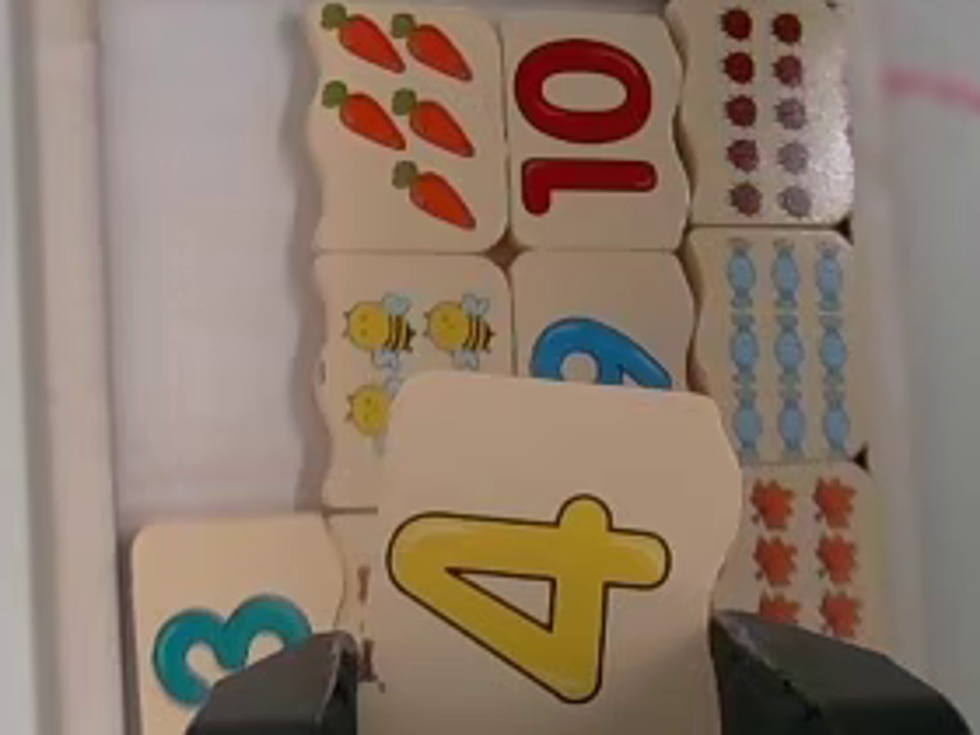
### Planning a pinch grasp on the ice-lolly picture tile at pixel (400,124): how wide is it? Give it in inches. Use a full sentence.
To fit around the ice-lolly picture tile at pixel (400,124), the fingers should spread 1.1 inches.

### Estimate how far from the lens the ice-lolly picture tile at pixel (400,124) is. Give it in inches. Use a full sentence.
Along the camera's viewing axis, the ice-lolly picture tile at pixel (400,124) is 7.6 inches out.

